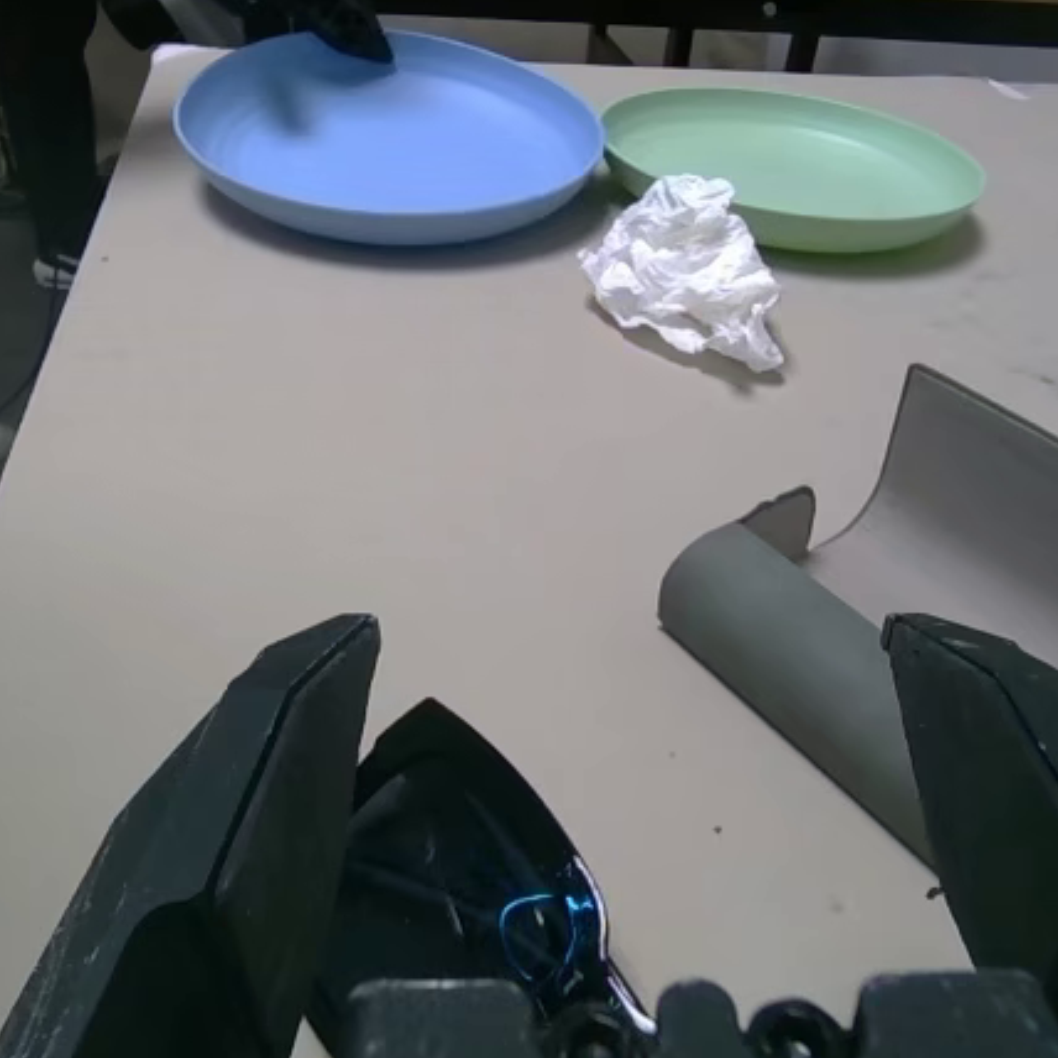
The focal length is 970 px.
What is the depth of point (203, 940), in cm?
7.9
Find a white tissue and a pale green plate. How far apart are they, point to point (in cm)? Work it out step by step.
White tissue: at (678, 268), depth ≈ 35.2 cm
Pale green plate: at (831, 176), depth ≈ 50.5 cm
Difference in the image plane ≈ 14.3 cm
Depth difference = 50.5 - 35.2 = 15.3 cm
Total distance = √(difference in the image plane² + depth difference²) = √(14.3² + 15.3²) = 20.9 cm
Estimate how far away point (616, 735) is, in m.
0.218
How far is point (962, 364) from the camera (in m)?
0.371
